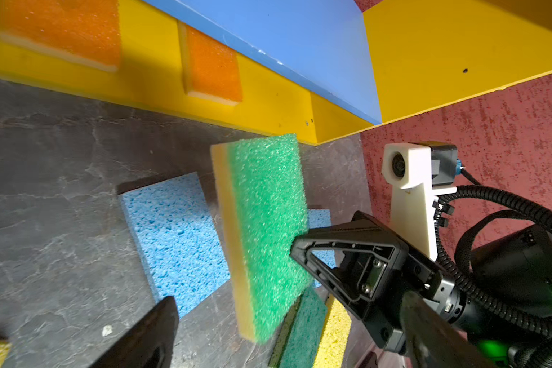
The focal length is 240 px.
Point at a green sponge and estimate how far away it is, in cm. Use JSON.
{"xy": [257, 169], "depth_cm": 17.0}
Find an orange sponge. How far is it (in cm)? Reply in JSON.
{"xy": [209, 59], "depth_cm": 28.8}
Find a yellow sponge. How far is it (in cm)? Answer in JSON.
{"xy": [336, 327], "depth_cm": 42.6}
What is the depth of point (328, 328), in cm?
40.4
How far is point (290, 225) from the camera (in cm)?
18.9
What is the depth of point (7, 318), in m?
0.157
